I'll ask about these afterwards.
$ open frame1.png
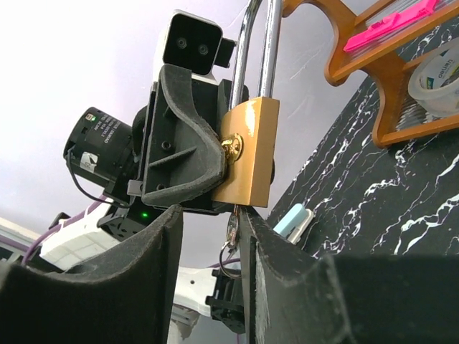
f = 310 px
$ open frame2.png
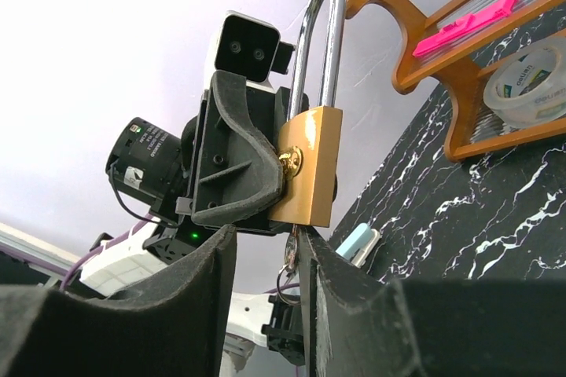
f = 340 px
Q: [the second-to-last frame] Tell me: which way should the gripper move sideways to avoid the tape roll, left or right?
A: Left
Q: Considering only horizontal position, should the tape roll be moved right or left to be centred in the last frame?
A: Left
